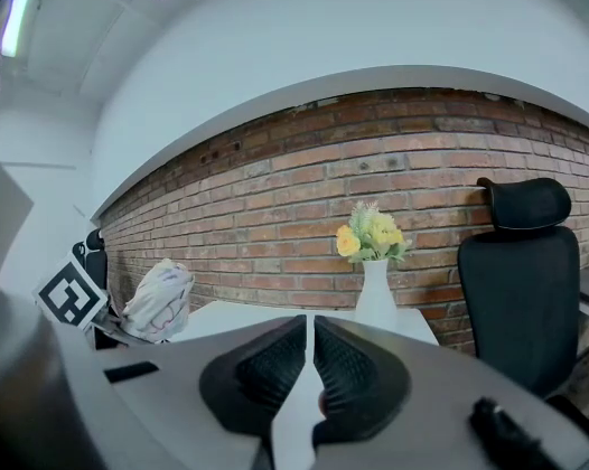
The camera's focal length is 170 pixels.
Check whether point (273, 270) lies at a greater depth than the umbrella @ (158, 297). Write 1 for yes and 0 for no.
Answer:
1
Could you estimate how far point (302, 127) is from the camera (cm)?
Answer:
51.6 cm.
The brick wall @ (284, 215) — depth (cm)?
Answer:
56.7 cm.
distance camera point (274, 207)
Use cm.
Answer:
About 58.0 cm from the camera.
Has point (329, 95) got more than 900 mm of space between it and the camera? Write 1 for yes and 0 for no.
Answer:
0
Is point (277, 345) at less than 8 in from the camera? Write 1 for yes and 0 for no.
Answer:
1
